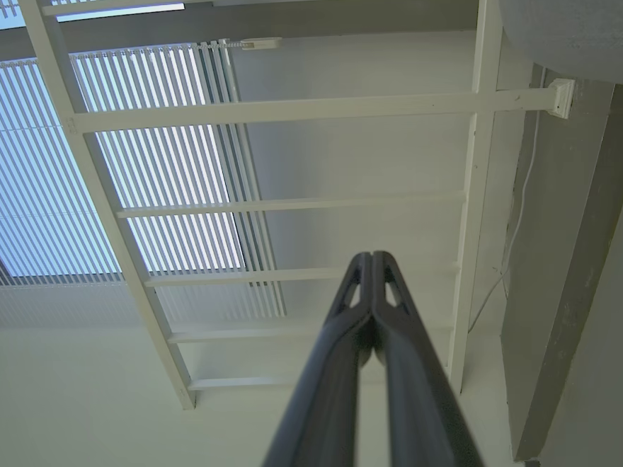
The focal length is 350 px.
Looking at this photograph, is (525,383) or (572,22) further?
(525,383)

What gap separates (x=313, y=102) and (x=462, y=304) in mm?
605

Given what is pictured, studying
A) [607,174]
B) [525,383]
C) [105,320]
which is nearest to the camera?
[607,174]

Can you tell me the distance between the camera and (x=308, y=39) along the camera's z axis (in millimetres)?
843

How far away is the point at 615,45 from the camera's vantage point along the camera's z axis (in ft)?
0.63

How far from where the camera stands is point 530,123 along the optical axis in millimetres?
749

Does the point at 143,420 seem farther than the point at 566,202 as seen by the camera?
Yes

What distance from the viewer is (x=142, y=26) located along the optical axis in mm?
828

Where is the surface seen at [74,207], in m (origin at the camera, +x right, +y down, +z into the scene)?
(-0.754, -0.083, 1.210)

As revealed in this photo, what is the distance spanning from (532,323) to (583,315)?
0.14 meters

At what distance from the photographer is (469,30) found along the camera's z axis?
0.73 metres

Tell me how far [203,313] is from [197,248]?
0.791ft

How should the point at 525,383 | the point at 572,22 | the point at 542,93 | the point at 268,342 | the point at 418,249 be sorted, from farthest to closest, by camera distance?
the point at 268,342 → the point at 418,249 → the point at 525,383 → the point at 542,93 → the point at 572,22

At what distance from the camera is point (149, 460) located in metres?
1.16

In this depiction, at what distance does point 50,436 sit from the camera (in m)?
1.25

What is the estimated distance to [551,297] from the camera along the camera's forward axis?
69.5 cm

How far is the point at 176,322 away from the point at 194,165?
56.6 centimetres

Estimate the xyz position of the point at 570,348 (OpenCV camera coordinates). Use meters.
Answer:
(0.589, 0.264, 0.709)

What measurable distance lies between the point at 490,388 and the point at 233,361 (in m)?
0.84

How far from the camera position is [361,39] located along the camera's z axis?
0.82m

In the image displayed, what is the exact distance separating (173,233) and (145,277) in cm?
15.3

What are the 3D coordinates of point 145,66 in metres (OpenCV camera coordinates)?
(-0.400, -0.407, 0.894)

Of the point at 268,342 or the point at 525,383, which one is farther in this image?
the point at 268,342
